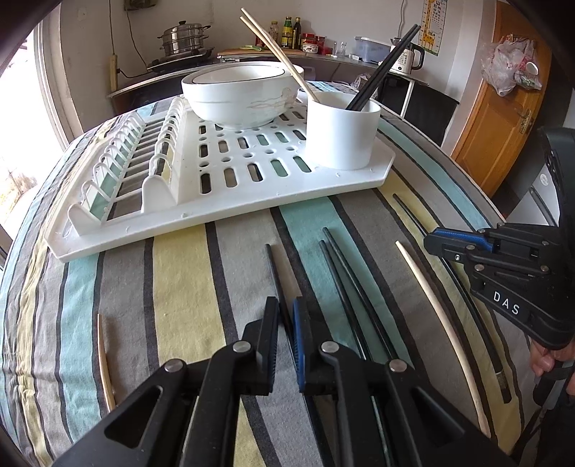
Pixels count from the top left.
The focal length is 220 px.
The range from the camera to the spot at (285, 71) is 21 cm.
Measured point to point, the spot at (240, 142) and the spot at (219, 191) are 9 cm apart.
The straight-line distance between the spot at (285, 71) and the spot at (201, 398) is 31 cm.
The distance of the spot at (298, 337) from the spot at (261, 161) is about 17 cm.
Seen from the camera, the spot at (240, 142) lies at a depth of 23 cm.
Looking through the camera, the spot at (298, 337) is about 8 cm away.
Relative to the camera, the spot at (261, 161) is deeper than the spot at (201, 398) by 15 cm.
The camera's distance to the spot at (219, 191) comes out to 17 cm.
